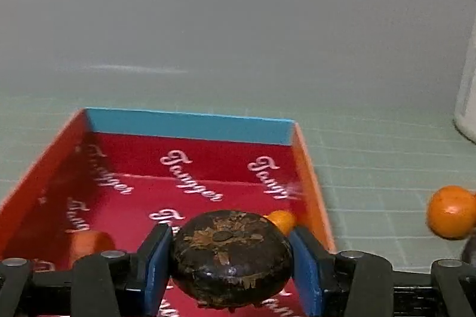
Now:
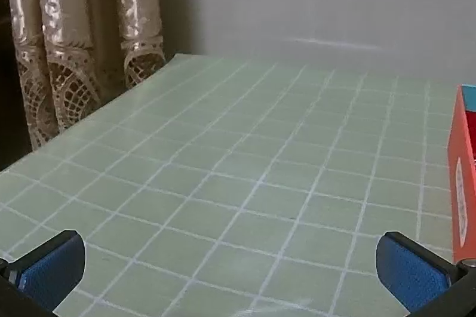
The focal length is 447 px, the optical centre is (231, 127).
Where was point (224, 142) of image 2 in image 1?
out of view
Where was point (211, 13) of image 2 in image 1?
out of view
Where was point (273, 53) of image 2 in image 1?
out of view
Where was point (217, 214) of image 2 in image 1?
out of view
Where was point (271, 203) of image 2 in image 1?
out of view
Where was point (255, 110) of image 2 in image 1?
out of view
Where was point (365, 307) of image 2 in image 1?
out of view
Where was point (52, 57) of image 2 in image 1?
out of view
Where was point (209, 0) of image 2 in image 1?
out of view
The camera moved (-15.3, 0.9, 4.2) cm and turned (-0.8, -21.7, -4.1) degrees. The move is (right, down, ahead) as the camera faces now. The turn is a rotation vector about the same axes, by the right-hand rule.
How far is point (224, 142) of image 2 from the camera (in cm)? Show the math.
Match in image 1: out of view, so can't triangulate
Estimated depth ~ 35.7 cm
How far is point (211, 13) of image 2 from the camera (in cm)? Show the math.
Match in image 1: out of view, so can't triangulate
Estimated depth ~ 62.3 cm
